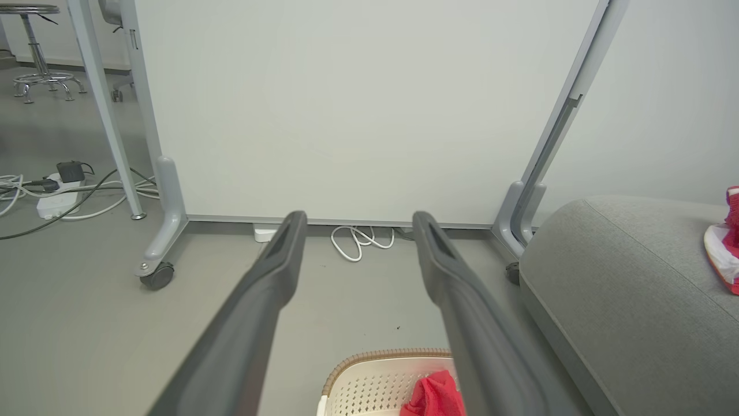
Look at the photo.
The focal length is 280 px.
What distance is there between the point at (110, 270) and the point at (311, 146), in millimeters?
~563 millimeters.
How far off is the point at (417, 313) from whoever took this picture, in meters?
~0.668 meters.
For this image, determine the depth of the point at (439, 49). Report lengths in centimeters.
~61.1 centimeters.
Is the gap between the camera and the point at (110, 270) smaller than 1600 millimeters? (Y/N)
Y.
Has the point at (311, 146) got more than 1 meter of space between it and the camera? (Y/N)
N.
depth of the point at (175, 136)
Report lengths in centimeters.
~63.4 centimeters.
